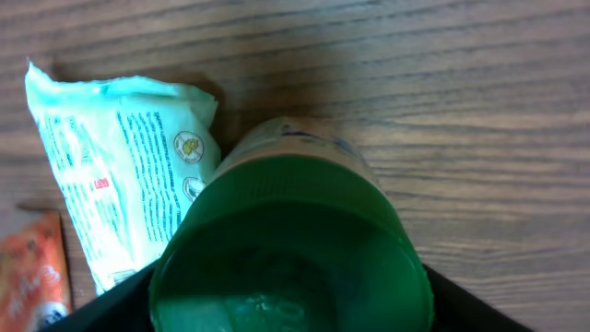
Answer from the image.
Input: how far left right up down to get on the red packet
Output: Needs 13.3 centimetres to the left and 5.5 centimetres down to point at the red packet.
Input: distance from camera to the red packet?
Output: About 15.3 centimetres from the camera.
